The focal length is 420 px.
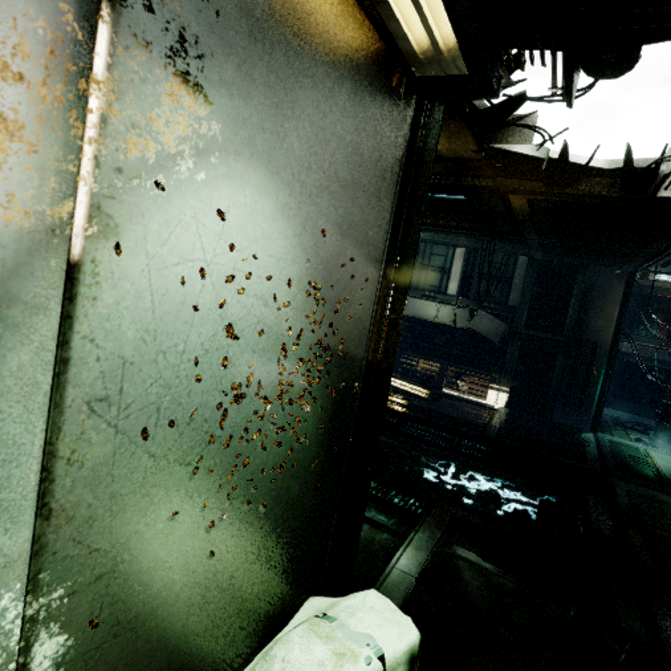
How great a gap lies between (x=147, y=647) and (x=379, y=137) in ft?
6.72

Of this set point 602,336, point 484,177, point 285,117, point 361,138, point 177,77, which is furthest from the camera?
point 602,336

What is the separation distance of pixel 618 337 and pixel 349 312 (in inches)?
448

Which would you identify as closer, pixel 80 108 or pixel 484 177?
pixel 80 108

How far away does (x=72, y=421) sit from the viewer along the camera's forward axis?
37.3 inches

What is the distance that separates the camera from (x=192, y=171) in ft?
3.46

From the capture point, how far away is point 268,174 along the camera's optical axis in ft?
4.25

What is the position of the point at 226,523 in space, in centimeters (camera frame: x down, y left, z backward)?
(65, 38, -153)

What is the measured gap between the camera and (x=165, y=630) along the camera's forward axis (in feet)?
4.53

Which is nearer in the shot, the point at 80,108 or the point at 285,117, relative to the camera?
the point at 80,108

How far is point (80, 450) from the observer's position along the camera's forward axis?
981mm

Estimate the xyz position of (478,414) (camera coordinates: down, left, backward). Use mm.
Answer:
(2042, -3763, -11118)

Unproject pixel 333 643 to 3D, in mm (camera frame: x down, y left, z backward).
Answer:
(951, 3, -1362)

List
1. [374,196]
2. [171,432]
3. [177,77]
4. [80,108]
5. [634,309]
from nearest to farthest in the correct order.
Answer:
[80,108] → [177,77] → [171,432] → [374,196] → [634,309]

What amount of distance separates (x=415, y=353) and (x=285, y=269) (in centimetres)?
1238

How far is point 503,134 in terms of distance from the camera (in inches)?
160

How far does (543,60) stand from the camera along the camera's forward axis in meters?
2.52

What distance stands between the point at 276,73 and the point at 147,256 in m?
0.68

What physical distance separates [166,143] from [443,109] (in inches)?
81.4

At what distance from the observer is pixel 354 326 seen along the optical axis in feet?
6.84

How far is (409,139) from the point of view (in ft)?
7.06

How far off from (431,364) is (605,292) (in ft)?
16.7

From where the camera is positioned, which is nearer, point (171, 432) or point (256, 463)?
point (171, 432)
